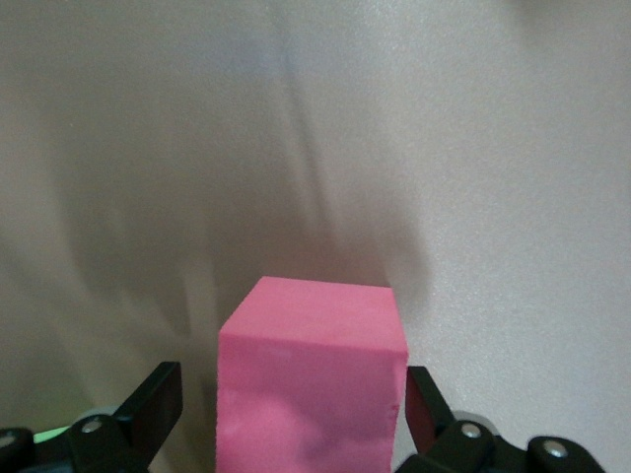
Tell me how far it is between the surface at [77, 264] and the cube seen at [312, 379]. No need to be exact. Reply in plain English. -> The vector from the surface at [77, 264] to the cube seen at [312, 379] has a length of 5 inches.
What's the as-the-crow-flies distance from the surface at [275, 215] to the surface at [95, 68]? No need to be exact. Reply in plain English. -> The estimated distance from the surface at [95, 68] to the surface at [275, 215] is 4 inches.
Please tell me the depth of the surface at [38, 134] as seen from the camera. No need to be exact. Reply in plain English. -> Looking through the camera, the surface at [38, 134] is about 7 inches away.
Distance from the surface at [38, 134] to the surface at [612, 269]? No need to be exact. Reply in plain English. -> The actual distance between the surface at [612, 269] and the surface at [38, 134] is close to 10 inches.
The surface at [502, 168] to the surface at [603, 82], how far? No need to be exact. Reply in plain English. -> In the real scene, the surface at [502, 168] and the surface at [603, 82] are separated by 2 inches, point to point.
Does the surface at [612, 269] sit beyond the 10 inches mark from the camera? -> No
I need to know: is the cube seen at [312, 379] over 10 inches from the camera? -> No
